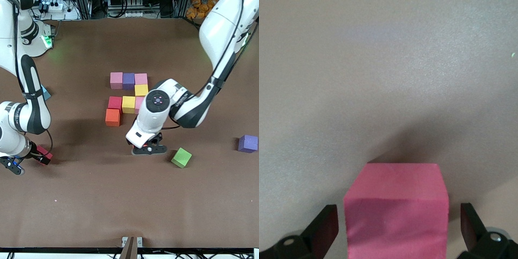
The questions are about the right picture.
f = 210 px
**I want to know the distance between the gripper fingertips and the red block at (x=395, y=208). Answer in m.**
Something like 0.049 m.

